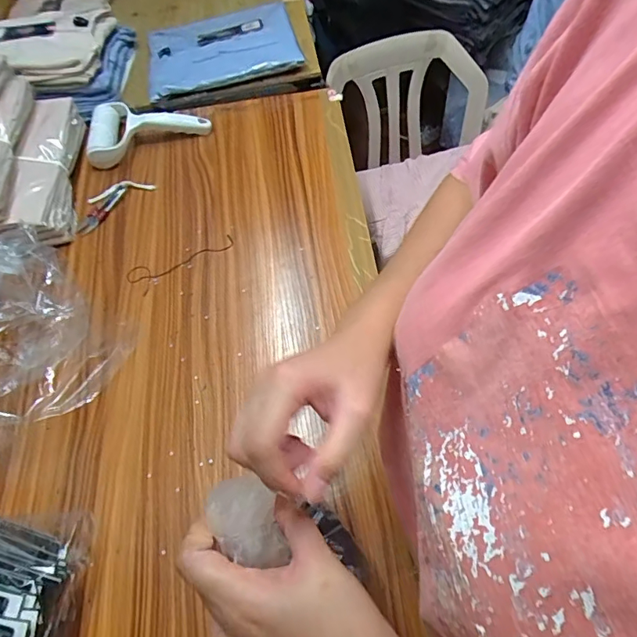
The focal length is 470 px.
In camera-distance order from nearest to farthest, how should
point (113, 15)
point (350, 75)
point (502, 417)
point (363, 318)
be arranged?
point (502, 417), point (363, 318), point (113, 15), point (350, 75)

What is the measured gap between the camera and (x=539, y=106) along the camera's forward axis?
23.0 cm

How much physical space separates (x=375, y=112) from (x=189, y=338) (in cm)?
80.4

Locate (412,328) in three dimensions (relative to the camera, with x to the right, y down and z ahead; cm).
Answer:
(5.4, 0.6, 27.3)

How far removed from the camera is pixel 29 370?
21.95 inches

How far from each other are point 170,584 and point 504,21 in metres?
1.894

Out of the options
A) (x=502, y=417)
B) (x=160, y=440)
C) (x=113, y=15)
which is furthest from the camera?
(x=113, y=15)

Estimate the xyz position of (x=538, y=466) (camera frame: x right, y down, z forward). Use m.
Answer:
(0.094, 0.063, 0.200)

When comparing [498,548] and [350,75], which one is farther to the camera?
[350,75]

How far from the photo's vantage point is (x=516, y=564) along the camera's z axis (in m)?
0.196

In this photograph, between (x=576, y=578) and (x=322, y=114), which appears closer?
(x=576, y=578)

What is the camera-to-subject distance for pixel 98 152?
73.1 cm

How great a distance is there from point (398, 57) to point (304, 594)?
110.7 centimetres

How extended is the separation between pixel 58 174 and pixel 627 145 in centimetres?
72.9

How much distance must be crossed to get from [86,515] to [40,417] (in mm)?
145

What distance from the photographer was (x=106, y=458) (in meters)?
0.511

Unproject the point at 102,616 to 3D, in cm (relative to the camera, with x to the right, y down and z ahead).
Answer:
(-20.3, 27.9, 44.0)

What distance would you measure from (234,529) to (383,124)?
3.533ft

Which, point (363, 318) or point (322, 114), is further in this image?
point (322, 114)

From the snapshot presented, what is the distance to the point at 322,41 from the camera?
115.7cm

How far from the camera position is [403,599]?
418 mm

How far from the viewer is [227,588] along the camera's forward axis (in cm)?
23.8

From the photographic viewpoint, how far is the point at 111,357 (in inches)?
22.09
